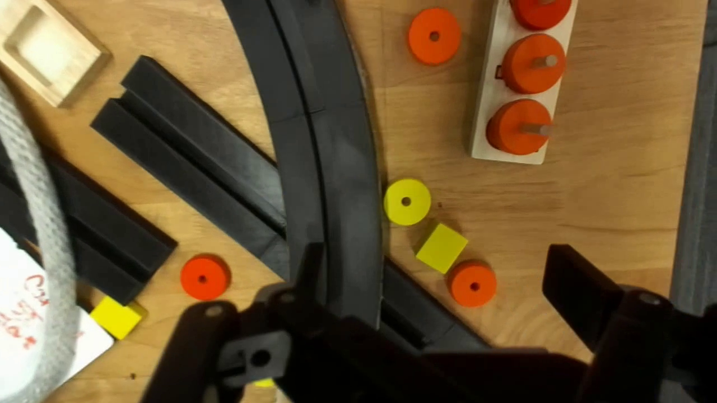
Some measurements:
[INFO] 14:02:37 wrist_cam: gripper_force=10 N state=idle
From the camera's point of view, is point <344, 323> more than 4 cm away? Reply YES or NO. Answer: YES
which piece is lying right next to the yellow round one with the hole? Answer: a yellow cube
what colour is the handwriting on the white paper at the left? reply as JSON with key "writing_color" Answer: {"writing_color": "red"}
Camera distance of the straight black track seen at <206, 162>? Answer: It's roughly 31.2 cm from the lens.
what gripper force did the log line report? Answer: The log reported a gripper force of 10 N.
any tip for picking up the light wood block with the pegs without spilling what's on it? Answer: keep it level, pegs upright
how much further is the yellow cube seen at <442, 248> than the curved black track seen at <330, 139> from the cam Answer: That's about 4.9 cm.
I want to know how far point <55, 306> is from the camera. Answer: That's 32.6 cm.
